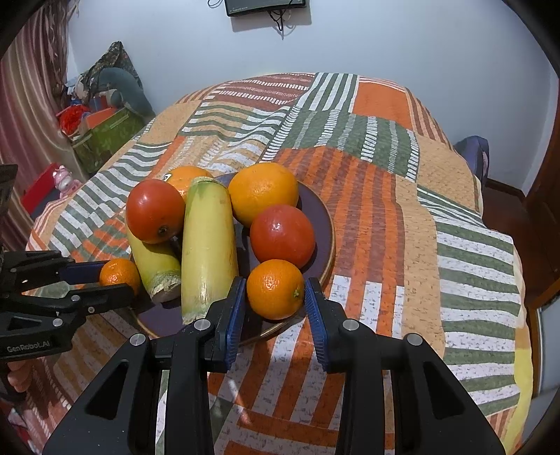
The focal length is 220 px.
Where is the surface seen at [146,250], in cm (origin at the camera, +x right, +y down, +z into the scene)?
(-10.1, 1.5, 15.1)

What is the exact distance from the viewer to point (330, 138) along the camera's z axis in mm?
271

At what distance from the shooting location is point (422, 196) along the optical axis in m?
0.232

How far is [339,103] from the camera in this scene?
1.099ft

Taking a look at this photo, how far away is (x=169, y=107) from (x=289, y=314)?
0.509 meters

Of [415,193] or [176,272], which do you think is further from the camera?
[415,193]

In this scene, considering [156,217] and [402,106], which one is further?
[402,106]

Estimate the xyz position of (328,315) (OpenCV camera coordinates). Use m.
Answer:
(0.023, 0.035, 0.085)

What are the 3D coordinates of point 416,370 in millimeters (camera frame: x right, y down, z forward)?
(47, 45, 48)

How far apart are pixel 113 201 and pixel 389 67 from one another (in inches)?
49.32

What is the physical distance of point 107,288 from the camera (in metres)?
0.114

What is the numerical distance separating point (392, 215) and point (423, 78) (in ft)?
3.859

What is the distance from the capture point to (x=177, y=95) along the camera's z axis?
3.623 feet

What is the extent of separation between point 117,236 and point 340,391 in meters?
0.284

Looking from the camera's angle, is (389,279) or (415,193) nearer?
(389,279)

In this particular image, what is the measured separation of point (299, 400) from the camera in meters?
0.100

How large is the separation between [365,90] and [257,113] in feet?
0.806

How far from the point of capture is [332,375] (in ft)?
0.347

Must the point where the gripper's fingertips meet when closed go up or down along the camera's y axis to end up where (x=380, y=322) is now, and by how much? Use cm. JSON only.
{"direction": "down", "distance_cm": 2.3}

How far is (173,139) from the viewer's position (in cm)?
34.6

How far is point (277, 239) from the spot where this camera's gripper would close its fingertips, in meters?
0.032

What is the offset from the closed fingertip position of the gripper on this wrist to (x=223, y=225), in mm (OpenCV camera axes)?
(-35, -41, 14)

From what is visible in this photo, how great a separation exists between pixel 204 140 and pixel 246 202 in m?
0.222

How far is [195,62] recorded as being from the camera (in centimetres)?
92.0

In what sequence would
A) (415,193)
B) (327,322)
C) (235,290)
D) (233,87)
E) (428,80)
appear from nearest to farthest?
(327,322), (235,290), (415,193), (233,87), (428,80)

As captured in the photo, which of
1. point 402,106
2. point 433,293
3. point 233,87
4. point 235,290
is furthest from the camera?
point 233,87

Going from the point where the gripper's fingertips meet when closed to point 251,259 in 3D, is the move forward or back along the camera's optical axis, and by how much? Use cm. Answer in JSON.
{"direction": "forward", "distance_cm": 4.0}
